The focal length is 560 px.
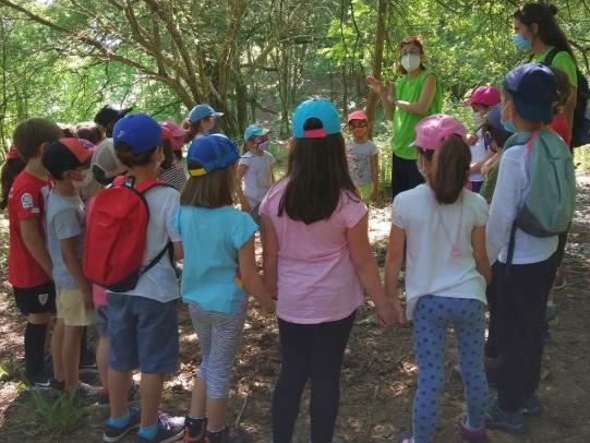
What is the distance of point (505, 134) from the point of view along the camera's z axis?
10.3ft

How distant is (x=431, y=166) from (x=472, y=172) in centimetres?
162

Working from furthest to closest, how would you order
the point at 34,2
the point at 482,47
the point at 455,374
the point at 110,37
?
the point at 34,2 > the point at 110,37 > the point at 482,47 > the point at 455,374

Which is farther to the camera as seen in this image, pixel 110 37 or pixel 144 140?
pixel 110 37

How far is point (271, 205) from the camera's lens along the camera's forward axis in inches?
93.6

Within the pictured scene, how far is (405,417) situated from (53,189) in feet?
7.43

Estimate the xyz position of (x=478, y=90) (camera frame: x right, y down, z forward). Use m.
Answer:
(1.31, -0.94, 3.92)

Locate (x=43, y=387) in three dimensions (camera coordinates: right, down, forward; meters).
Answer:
(-1.56, 1.03, 3.53)

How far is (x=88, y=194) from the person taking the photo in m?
3.90

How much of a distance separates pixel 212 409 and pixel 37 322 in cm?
150

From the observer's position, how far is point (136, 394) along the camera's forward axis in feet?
11.4

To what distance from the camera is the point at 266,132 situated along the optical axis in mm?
5103

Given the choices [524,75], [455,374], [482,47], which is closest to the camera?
[524,75]

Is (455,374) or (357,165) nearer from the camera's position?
(455,374)

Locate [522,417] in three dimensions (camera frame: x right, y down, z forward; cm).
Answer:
(115, 99, 275)

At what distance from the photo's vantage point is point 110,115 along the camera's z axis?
4.53m

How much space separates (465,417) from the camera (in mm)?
2706

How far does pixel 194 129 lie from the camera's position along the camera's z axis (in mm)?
5079

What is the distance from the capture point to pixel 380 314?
242 centimetres

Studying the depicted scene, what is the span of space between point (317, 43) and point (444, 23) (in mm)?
6100

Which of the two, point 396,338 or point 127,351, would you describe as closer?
point 127,351

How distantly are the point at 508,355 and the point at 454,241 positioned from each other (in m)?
0.76

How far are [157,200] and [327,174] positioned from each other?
2.84 ft
